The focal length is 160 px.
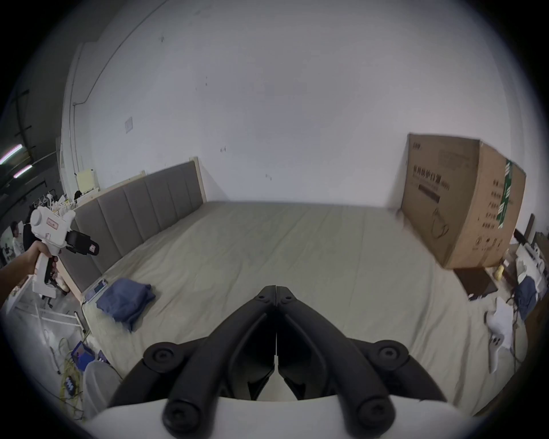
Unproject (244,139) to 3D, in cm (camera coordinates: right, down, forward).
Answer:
(-20.3, -55.2, 101.3)

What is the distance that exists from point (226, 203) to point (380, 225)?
41.62 inches

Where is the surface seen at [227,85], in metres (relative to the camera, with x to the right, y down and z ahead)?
(-0.323, -0.935, 0.845)

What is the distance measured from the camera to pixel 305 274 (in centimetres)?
50.5

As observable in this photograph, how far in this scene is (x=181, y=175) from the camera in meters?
1.023

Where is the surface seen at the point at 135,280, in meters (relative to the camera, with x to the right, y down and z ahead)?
(-0.566, 0.248, 0.477)

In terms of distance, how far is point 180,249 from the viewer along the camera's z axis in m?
0.673

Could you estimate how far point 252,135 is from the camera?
3.245 ft

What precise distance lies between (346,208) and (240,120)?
2.974 ft

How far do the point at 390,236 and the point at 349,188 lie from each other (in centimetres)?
44.3

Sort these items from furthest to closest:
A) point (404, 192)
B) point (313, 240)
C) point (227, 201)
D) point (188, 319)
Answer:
point (227, 201) → point (404, 192) → point (313, 240) → point (188, 319)

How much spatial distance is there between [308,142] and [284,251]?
687mm

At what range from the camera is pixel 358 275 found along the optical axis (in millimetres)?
467

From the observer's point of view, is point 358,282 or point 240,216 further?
point 240,216

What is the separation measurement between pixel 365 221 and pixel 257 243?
0.569 m

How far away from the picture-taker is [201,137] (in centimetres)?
108.3

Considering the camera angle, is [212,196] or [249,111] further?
[212,196]

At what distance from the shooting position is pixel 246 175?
3.722ft

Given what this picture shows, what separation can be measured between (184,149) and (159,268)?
41.31 inches

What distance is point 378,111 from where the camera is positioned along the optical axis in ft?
2.269

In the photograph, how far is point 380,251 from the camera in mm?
551

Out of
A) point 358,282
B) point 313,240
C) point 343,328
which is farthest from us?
point 313,240
